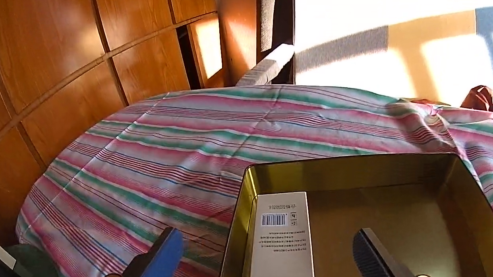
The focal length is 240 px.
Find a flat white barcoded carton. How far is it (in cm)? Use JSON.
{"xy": [283, 245], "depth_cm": 20.0}
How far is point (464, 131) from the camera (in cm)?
34.5
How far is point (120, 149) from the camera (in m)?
0.463
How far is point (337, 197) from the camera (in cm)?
29.9
